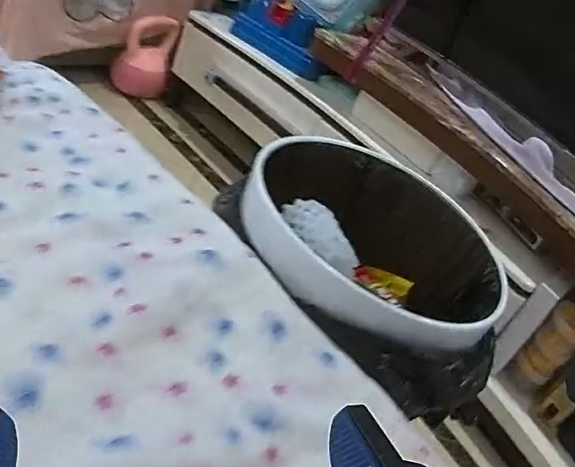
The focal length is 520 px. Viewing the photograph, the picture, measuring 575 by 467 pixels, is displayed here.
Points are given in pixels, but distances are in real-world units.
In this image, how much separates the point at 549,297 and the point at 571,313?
0.247 feet

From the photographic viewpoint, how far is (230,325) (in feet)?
0.844

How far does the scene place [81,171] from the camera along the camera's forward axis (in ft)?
1.014

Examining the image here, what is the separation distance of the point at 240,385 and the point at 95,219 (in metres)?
0.125

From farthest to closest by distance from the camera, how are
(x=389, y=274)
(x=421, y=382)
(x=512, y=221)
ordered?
1. (x=512, y=221)
2. (x=389, y=274)
3. (x=421, y=382)

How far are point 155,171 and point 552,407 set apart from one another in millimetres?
949

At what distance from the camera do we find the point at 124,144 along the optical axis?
35.0 centimetres

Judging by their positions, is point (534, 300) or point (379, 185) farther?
point (534, 300)

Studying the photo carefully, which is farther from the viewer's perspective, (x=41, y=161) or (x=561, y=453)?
(x=561, y=453)

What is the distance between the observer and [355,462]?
0.338ft

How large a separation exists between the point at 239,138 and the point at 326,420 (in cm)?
121.7

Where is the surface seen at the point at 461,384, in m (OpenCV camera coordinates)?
(0.109, 0.087, 0.296)

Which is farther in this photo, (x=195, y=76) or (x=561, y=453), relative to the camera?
(x=195, y=76)

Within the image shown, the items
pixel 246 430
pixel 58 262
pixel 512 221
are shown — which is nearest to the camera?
pixel 246 430

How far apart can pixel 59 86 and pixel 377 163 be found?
0.882 feet

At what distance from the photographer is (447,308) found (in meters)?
0.398

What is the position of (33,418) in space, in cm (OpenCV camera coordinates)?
(-9.6, 7.1, 17.4)

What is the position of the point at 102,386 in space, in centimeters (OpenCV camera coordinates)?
(-7.5, 6.4, 20.0)

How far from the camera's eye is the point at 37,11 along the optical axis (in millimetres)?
1184

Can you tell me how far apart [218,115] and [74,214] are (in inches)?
47.45

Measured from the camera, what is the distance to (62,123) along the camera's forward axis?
1.128 ft

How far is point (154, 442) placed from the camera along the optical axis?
18.8cm

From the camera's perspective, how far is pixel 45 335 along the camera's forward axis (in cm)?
20.6
